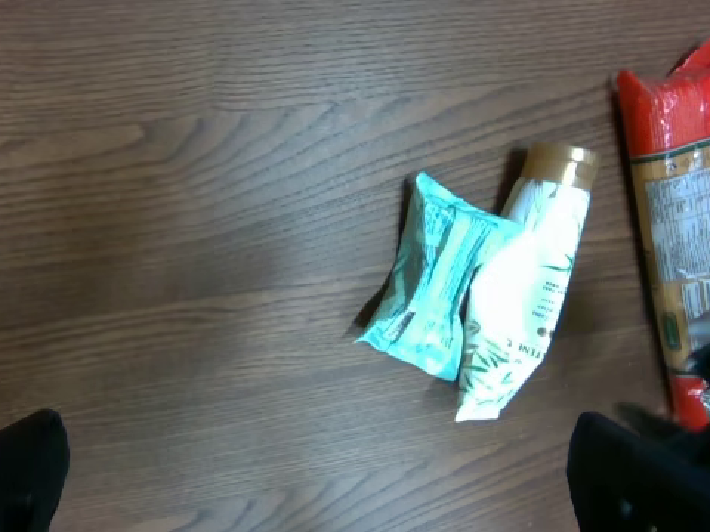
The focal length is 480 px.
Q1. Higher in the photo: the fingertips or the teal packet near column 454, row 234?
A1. the teal packet near column 454, row 234

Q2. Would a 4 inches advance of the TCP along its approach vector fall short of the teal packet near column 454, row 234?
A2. yep

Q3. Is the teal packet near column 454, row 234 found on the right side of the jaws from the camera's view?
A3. yep

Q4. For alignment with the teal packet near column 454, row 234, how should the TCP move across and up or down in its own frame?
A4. right: 3.8 inches, then down: 2.0 inches

